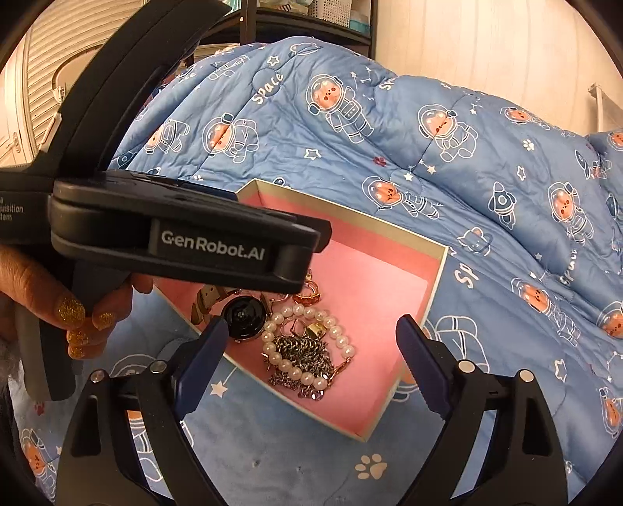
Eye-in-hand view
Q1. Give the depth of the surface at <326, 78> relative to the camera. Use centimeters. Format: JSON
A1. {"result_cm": 32.1}

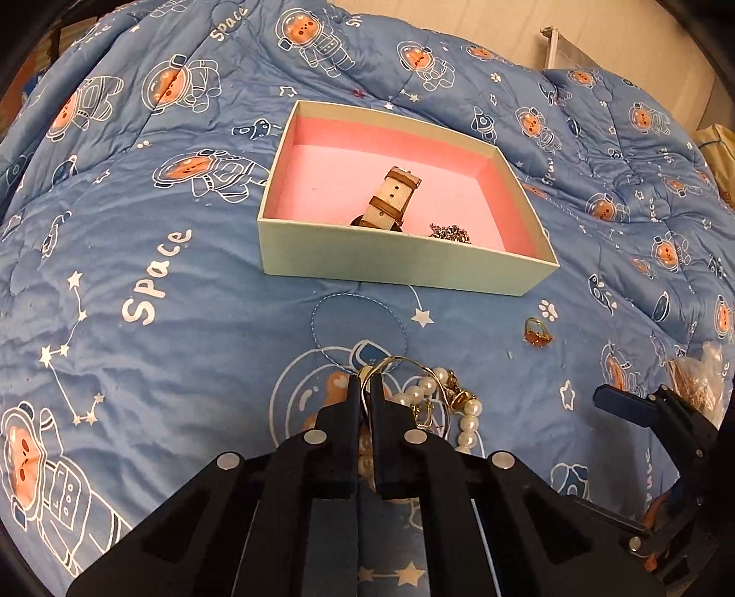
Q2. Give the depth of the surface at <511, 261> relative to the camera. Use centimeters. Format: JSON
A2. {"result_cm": 15.9}

